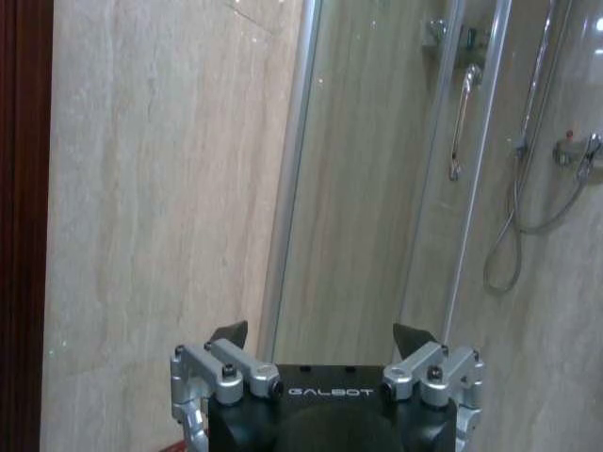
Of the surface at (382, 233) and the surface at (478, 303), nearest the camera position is the surface at (382, 233).
